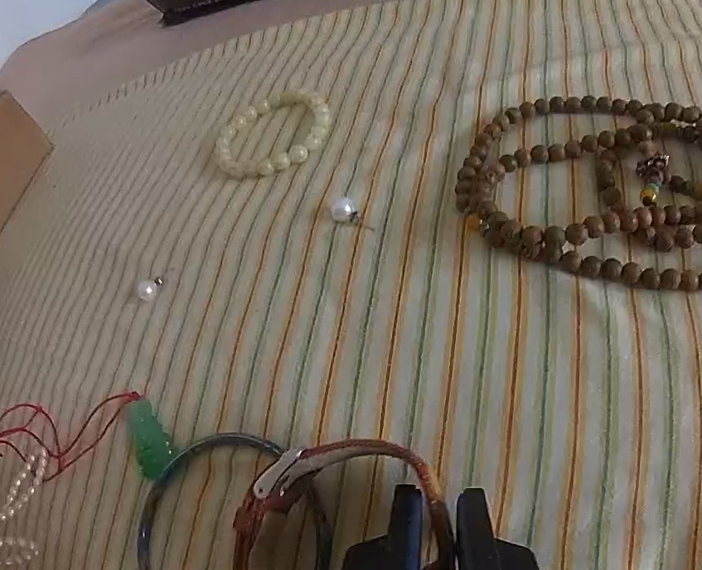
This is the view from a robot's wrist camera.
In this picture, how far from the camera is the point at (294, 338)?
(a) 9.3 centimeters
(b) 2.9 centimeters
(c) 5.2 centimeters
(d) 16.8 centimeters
d
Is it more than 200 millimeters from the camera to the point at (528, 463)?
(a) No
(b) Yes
a
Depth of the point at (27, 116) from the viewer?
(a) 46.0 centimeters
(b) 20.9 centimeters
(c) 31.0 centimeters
c
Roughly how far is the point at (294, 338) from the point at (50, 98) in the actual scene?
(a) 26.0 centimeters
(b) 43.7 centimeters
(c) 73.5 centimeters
b
